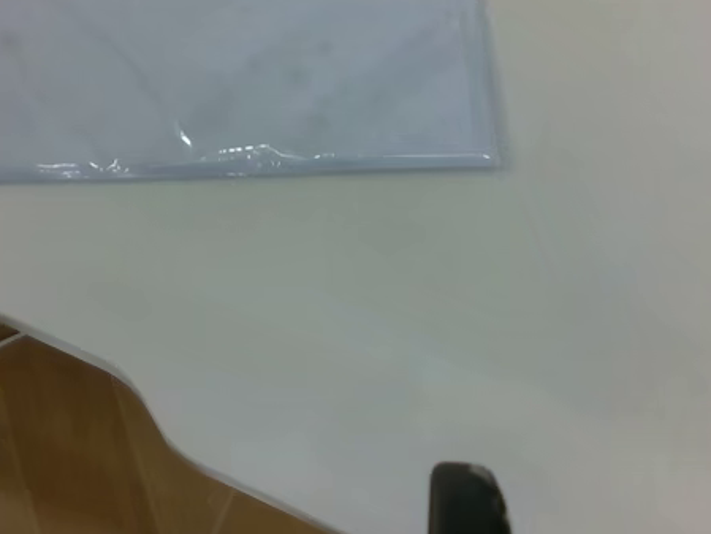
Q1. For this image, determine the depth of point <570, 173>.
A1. Around 514 millimeters

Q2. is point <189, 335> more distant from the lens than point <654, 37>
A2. Nope

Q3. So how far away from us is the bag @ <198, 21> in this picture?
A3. Around 533 millimeters

